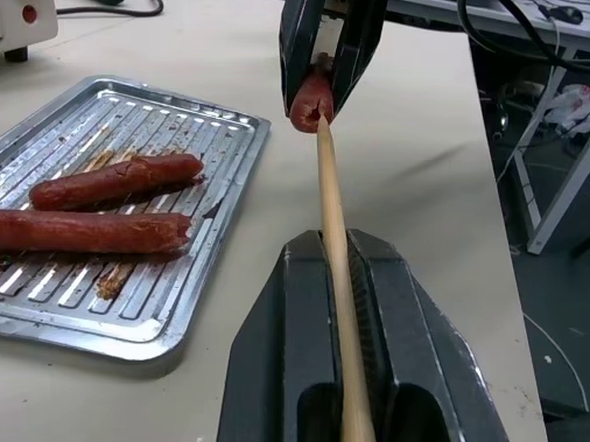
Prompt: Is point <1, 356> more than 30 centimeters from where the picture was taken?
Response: No

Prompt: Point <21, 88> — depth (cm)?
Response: Approx. 34.3 centimeters

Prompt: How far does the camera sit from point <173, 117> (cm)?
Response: Approx. 32.6 centimeters

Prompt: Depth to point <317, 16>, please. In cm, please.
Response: Approx. 18.3 centimeters

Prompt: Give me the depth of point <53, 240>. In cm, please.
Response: Approx. 19.9 centimeters

